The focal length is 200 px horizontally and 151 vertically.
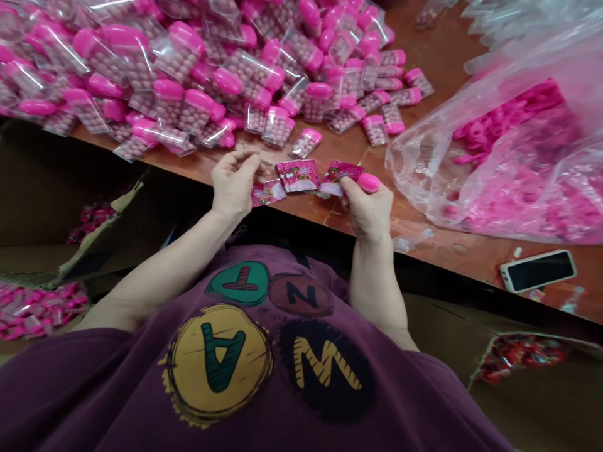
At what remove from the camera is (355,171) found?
311mm

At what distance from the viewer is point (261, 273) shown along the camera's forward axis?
0.266 m

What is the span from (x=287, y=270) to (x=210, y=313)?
15.5 centimetres

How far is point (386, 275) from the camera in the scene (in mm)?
324

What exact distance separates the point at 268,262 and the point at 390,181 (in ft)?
1.060

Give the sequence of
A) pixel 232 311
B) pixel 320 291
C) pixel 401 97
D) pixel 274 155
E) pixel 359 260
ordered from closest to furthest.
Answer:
pixel 232 311 < pixel 320 291 < pixel 359 260 < pixel 274 155 < pixel 401 97

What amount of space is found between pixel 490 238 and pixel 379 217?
0.371m

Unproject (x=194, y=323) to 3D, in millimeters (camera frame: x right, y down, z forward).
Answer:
(-89, 107, 158)

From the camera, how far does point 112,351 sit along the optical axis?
149mm

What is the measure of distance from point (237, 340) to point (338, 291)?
28.0 centimetres

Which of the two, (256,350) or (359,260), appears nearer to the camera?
(256,350)

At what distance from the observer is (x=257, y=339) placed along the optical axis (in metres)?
0.178

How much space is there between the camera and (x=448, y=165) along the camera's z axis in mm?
466

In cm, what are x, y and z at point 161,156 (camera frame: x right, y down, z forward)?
(-24.7, -16.1, 32.2)

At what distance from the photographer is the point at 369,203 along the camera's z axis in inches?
12.13

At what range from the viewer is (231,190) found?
25.1 centimetres

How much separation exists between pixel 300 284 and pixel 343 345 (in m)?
0.109

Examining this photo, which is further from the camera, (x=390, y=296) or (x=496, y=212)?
(x=496, y=212)

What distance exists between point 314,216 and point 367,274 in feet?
0.513

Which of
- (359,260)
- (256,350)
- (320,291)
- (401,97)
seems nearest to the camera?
(256,350)

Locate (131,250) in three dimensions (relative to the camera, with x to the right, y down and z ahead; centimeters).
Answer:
(-47.5, 9.2, 50.8)

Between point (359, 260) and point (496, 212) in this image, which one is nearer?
point (359, 260)

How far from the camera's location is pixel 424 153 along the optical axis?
433 millimetres
